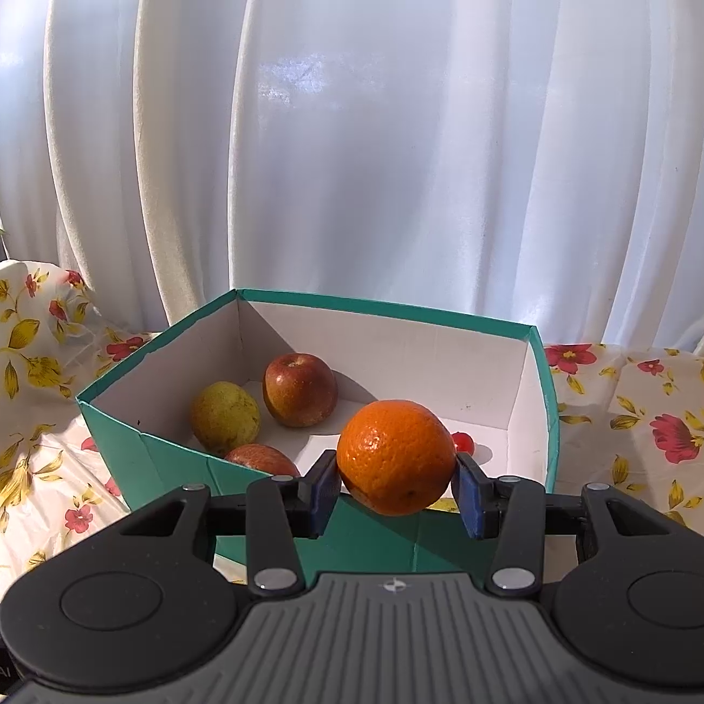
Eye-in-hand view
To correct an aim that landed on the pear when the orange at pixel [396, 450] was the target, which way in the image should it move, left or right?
right
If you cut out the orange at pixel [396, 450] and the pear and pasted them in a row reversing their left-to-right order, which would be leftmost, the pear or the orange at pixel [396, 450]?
the orange
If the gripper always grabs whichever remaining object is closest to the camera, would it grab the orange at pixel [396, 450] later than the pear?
no
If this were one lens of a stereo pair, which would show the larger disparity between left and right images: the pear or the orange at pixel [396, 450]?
the orange
